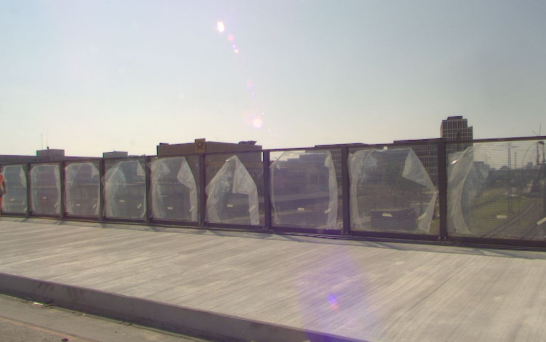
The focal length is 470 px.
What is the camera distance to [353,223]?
969 cm

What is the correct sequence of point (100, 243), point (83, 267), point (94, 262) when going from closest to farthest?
point (83, 267)
point (94, 262)
point (100, 243)

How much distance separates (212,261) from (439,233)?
170 inches

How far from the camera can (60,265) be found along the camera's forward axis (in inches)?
301

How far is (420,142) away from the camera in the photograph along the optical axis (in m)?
9.10

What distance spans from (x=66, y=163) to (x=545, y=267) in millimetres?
13914

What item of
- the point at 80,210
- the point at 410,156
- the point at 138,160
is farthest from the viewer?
the point at 80,210

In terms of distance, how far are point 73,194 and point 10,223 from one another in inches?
75.2

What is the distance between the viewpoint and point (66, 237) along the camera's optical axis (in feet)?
35.5

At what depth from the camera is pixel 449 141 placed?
8.69 metres

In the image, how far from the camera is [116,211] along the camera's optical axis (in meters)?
14.0

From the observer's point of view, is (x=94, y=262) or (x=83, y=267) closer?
(x=83, y=267)

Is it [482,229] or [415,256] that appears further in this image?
[482,229]

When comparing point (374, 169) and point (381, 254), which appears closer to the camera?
point (381, 254)

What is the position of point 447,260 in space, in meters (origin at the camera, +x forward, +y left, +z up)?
(7.17, -2.68, -1.31)

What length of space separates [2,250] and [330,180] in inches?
260

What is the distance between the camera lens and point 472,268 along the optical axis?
6.56m

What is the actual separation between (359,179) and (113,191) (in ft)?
25.9

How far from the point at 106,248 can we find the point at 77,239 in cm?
161

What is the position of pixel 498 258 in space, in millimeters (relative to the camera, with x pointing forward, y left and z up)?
(7143, -3463, -1289)

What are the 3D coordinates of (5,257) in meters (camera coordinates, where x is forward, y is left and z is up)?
(8.49, 4.72, -1.47)

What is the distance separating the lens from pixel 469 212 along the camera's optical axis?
27.8 ft

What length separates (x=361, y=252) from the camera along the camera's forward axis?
313 inches
